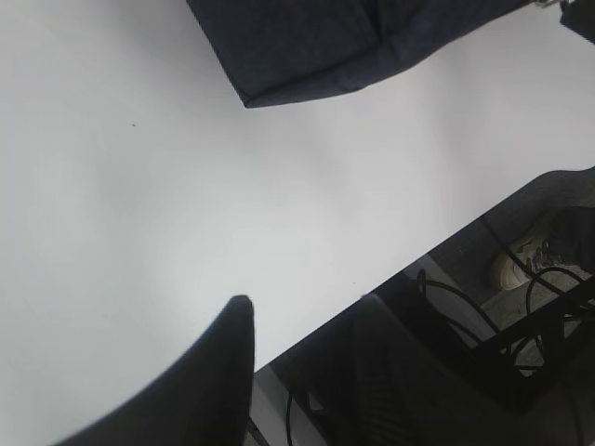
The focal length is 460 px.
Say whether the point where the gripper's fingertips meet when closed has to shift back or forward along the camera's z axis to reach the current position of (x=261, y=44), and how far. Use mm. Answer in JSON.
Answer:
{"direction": "forward", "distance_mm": 110}

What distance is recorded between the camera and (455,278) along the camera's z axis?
1.291m

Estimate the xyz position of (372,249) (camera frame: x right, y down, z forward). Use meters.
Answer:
(0.055, 0.031, 0.343)

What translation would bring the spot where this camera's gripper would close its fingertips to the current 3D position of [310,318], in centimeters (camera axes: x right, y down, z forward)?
(0.7, 5.0, 21.9)

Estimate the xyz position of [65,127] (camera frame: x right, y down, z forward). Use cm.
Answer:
(-13.0, -4.5, 25.7)

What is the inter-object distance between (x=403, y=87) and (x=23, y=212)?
0.252m

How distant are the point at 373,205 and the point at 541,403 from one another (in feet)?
1.059

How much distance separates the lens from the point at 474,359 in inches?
23.11

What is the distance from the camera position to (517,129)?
363 millimetres

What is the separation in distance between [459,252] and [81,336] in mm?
1154

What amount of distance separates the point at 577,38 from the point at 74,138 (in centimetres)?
37.3

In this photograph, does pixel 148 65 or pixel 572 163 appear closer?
pixel 148 65

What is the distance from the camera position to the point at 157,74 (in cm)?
26.7

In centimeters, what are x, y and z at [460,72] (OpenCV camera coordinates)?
(11.7, -9.9, 33.4)

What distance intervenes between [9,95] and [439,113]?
0.272 meters

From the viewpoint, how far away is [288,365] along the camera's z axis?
726 millimetres

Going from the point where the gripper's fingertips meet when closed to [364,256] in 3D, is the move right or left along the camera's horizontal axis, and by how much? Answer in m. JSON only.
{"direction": "right", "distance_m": 0.047}

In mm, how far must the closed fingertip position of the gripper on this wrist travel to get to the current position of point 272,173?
192

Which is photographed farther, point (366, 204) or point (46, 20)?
point (366, 204)

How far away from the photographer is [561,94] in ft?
1.212

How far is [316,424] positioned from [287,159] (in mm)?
515

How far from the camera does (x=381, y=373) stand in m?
0.089

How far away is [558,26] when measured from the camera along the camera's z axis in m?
0.353

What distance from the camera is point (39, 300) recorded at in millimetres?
274
